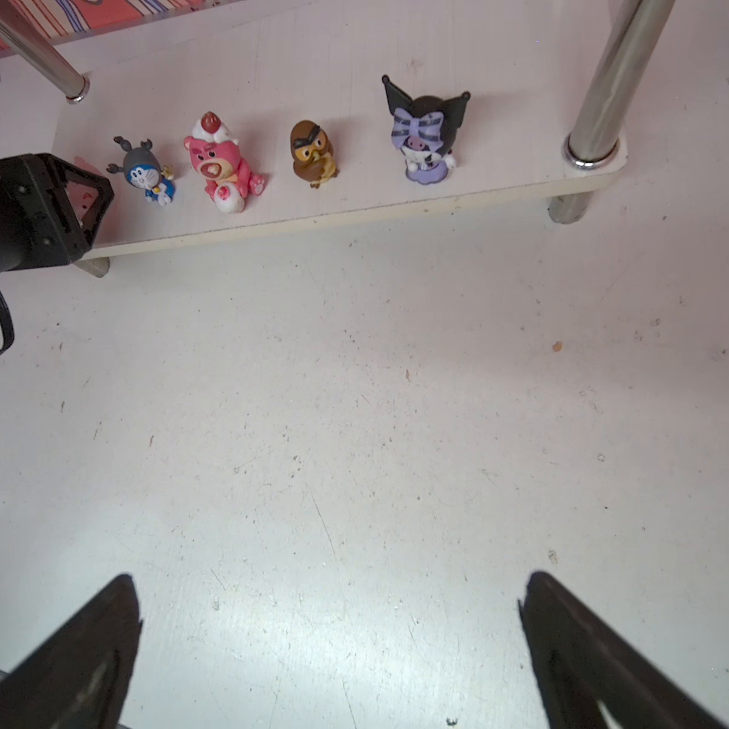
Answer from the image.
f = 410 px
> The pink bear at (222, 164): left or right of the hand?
left
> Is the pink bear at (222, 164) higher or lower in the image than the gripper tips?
higher
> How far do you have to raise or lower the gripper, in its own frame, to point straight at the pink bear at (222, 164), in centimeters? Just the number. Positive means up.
7.6
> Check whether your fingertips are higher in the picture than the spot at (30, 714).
yes
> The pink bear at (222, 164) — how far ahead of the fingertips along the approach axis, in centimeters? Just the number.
27.1
